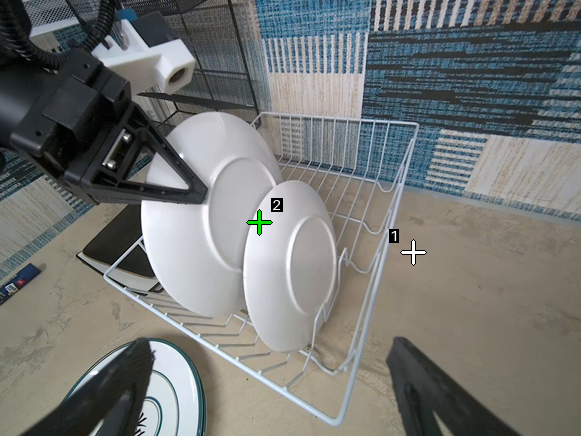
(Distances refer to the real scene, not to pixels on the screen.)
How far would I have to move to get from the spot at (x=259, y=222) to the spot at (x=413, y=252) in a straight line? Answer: 29.4 cm
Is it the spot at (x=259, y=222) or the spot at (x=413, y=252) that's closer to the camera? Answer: the spot at (x=259, y=222)
